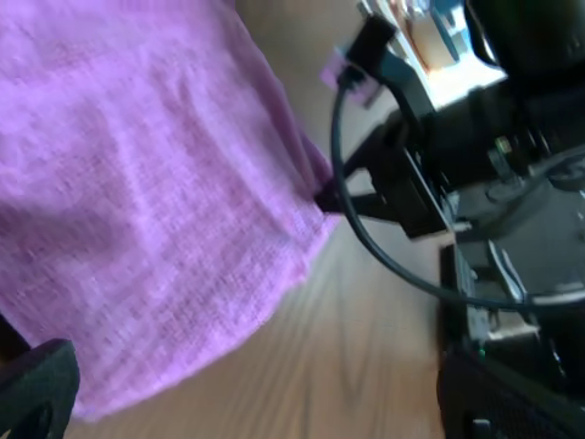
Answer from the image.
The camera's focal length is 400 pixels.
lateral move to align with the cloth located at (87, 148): left by 0.073 meters
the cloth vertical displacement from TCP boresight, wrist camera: up by 0.024 meters
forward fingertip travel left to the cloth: 0.100 meters
